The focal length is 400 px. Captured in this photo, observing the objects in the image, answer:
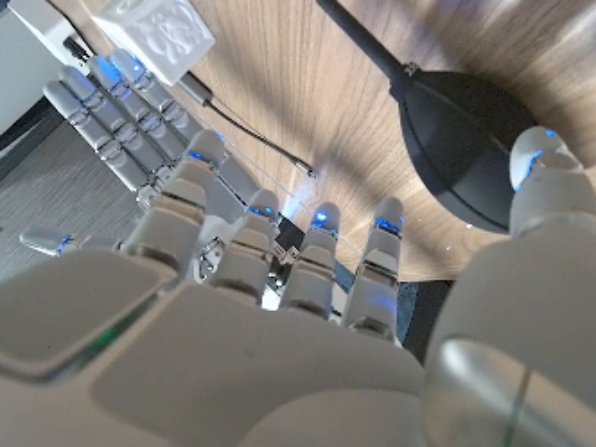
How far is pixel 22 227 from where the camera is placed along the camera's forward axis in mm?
2096

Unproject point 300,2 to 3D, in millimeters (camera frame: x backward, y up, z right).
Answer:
(-223, 113, 3)

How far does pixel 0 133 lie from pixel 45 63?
0.369 meters

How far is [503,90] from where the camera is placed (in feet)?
0.537

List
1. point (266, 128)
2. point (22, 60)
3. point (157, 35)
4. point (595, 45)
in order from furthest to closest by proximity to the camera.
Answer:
1. point (22, 60)
2. point (266, 128)
3. point (157, 35)
4. point (595, 45)

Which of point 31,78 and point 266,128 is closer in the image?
point 266,128

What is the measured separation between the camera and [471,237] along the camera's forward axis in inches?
12.56

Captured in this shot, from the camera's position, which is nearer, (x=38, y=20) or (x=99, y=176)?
(x=38, y=20)

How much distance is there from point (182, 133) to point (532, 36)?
11.39 inches

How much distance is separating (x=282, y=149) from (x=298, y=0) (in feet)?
0.913

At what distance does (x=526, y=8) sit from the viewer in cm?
12.6

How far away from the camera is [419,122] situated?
16.1cm

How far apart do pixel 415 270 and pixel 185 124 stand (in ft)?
1.170

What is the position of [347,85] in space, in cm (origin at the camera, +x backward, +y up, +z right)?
(-26.2, 8.5, 3.4)

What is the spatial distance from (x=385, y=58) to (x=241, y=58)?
8.22 inches

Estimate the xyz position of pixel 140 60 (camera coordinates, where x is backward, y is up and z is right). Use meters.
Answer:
(-0.342, 0.119, -0.118)

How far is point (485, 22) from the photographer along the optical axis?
0.143 meters

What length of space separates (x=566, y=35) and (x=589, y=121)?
40 millimetres

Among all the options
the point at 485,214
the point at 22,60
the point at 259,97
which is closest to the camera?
the point at 485,214

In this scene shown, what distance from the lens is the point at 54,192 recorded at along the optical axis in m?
2.133

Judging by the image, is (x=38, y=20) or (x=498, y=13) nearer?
(x=498, y=13)

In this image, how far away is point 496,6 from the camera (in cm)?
13.5

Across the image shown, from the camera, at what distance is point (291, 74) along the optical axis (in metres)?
0.308
